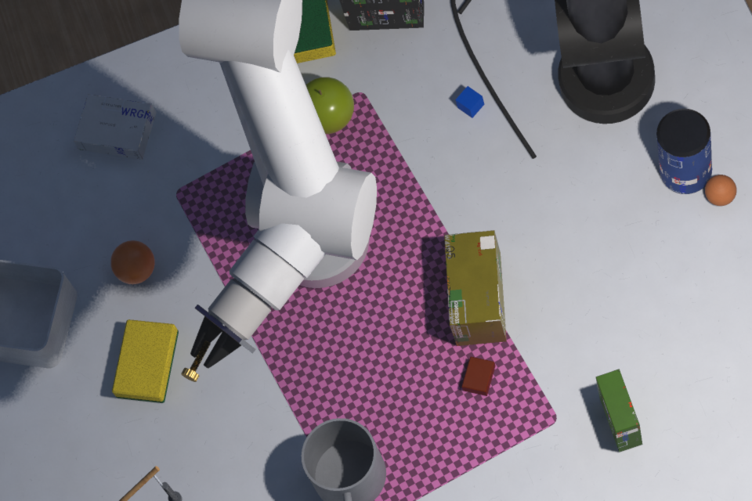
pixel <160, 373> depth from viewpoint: 3.00 m.
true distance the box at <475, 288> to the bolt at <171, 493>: 0.48 m.
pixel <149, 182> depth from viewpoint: 3.13 m.
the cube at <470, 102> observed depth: 3.08 m.
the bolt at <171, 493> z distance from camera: 2.69 m.
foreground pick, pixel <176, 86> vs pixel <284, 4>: Pixel <284, 4>.
